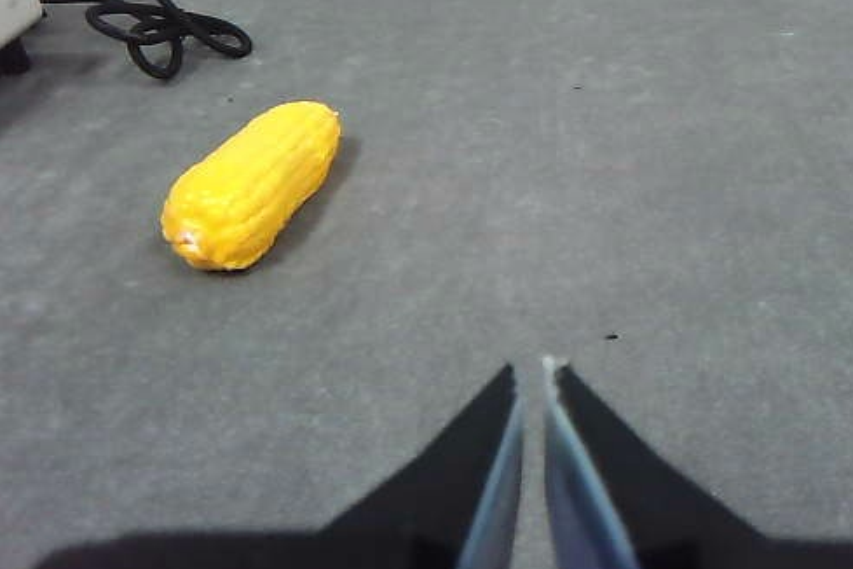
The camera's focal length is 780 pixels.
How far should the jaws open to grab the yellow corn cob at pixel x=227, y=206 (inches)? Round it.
2

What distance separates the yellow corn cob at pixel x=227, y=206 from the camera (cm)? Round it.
33

